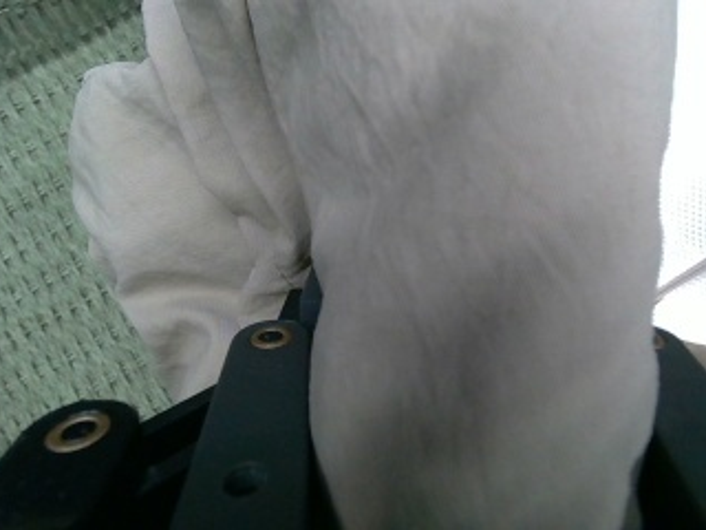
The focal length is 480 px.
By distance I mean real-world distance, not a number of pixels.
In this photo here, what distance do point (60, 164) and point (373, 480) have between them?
1.073 ft

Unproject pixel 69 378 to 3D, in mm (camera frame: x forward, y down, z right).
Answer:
(304, 68, -169)

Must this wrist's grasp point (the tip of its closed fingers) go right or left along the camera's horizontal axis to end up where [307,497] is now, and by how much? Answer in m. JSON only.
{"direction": "left", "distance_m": 0.026}

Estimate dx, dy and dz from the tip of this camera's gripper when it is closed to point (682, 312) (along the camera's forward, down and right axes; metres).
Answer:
(0.191, 0.030, 0.201)

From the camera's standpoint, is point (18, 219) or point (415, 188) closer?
point (415, 188)

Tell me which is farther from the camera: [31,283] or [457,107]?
[31,283]

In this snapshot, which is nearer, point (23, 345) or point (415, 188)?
point (415, 188)

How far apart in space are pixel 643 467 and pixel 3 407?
1.140ft

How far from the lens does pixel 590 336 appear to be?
5.5 centimetres

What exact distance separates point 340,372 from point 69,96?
1.093 ft

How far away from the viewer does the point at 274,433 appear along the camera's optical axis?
0.212ft

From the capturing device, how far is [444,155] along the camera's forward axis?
0.06 m

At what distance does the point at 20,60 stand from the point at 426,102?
35.7cm

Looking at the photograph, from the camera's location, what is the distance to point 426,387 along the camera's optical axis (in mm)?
60

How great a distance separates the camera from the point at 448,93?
6.1 centimetres

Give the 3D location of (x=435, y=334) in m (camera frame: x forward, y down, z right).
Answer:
(0.060, 0.009, 0.011)

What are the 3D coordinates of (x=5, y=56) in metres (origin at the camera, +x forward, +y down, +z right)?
(0.323, -0.132, -0.218)

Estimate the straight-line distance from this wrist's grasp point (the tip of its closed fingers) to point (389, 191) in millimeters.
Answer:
49

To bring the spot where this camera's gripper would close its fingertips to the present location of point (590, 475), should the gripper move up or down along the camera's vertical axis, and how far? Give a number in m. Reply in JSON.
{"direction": "down", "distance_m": 0.024}

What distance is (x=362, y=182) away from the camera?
0.229 feet

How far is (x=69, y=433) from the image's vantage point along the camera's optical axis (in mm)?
67

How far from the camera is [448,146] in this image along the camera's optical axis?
0.06 m

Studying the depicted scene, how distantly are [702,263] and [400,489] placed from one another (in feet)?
1.11

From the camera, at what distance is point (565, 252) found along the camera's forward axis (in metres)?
0.06
